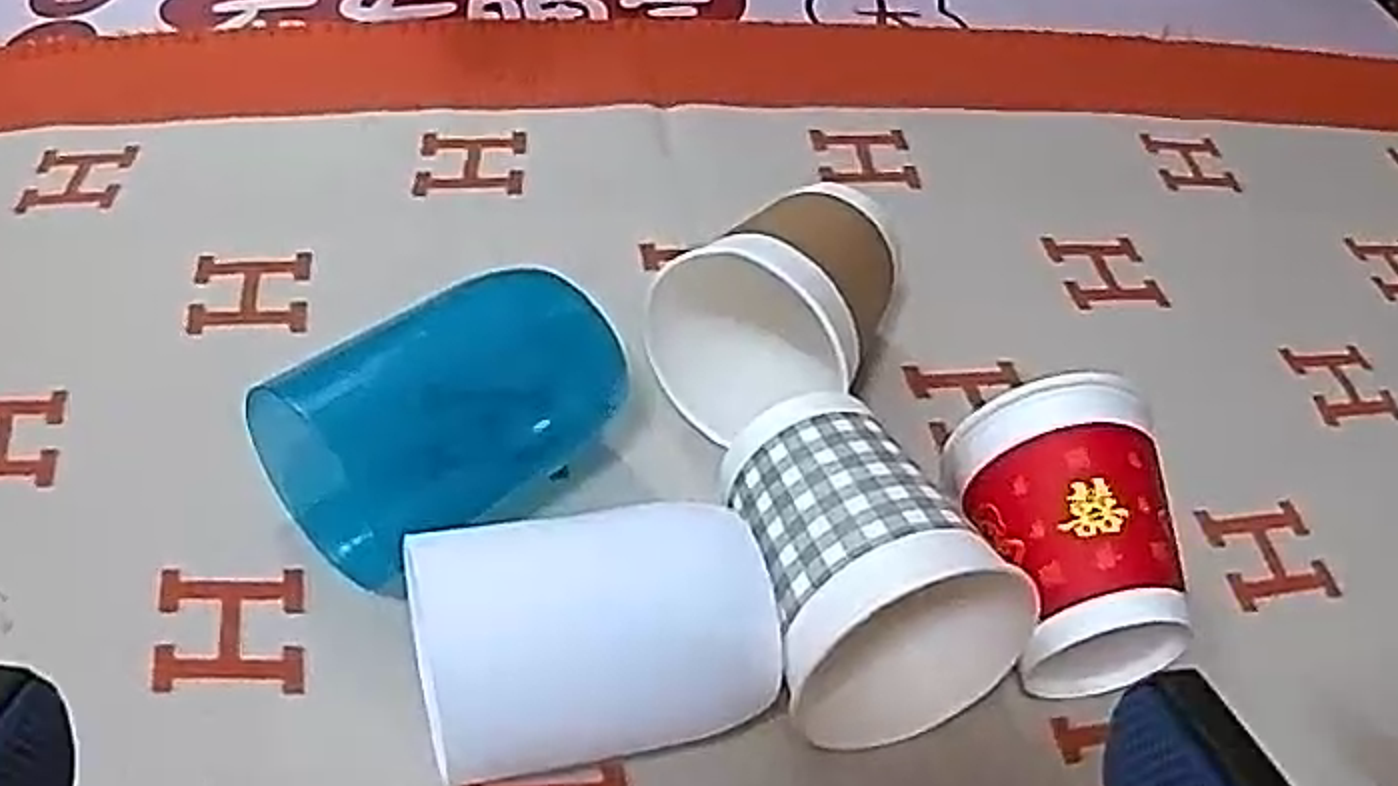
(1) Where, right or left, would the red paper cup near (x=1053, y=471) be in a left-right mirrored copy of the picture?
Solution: Left
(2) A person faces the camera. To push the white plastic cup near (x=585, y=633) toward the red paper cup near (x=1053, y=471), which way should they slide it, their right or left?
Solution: Left
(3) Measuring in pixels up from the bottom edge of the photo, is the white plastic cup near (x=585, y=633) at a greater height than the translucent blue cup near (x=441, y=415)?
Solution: No
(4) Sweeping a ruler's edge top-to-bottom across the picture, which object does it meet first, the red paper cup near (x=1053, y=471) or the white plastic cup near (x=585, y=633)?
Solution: The red paper cup
